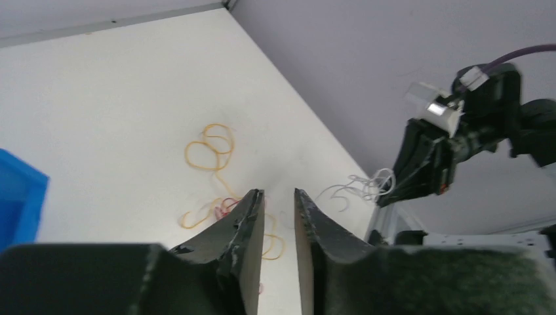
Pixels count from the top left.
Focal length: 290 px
Say how far the tool tip is from the blue bin at (x=23, y=183).
Answer:
Estimated at 311 millimeters.
